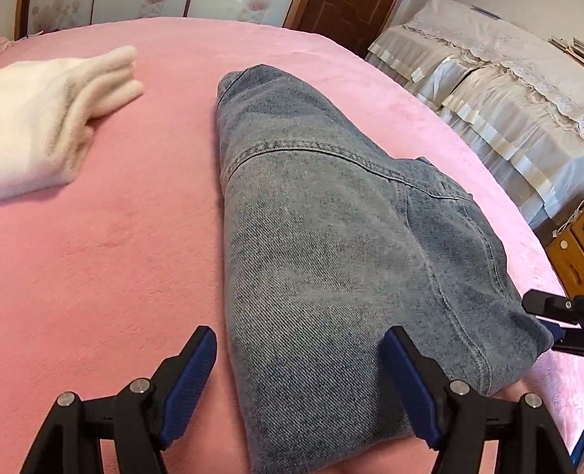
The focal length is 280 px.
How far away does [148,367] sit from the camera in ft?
0.364

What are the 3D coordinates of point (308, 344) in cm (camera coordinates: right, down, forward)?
(0.6, 4.1, 10.2)

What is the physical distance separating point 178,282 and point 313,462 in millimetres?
114

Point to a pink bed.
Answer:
(94,269)

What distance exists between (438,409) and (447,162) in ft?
1.462

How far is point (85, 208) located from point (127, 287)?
7.7 cm

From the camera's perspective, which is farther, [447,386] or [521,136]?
[521,136]

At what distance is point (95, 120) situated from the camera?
0.232 m

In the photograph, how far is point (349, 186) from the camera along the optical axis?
16.2 centimetres

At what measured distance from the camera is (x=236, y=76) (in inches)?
10.19

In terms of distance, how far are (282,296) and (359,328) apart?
0.115 ft

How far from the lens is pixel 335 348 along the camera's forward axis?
10.3cm

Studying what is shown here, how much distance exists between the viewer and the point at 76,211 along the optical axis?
0.502 ft

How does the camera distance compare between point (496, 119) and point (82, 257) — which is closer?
point (82, 257)

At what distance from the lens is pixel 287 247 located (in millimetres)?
129

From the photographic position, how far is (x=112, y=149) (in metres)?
0.205

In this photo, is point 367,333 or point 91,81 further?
point 91,81

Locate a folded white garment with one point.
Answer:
[22, 134]

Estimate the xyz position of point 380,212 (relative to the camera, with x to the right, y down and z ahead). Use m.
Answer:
(0.054, -0.016, 0.164)
